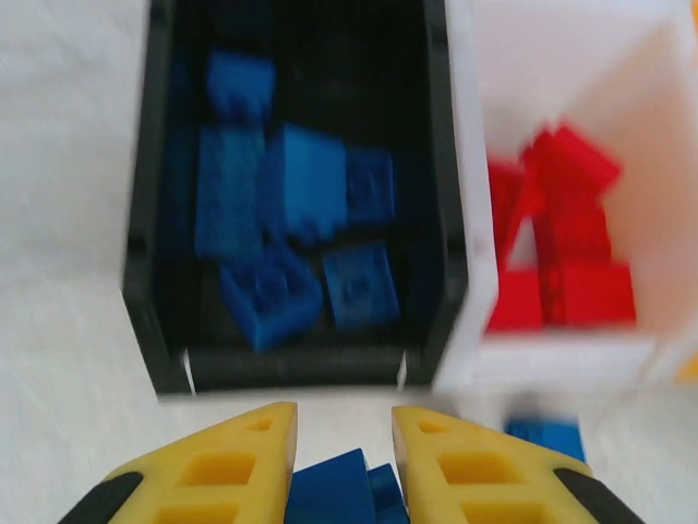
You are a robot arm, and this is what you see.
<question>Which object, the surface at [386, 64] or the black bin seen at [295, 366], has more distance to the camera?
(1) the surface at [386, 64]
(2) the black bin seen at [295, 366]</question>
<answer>(1)</answer>
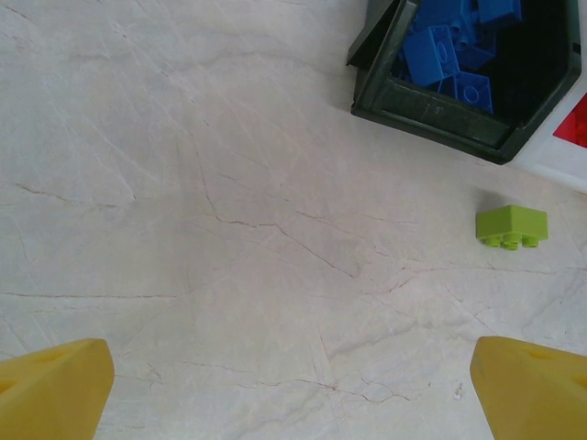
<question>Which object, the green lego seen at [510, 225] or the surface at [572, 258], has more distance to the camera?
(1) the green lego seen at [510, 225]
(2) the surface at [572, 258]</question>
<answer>(2)</answer>
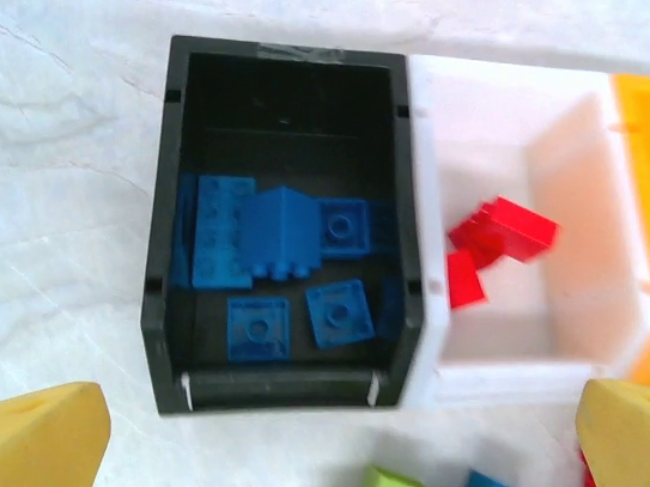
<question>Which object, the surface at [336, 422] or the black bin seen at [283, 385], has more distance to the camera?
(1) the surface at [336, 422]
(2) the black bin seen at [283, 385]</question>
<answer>(1)</answer>
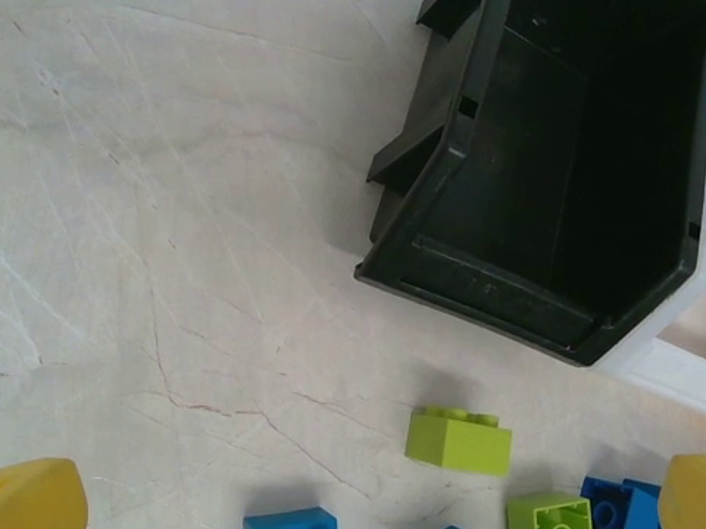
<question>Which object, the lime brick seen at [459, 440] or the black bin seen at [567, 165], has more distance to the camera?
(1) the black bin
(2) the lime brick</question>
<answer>(1)</answer>
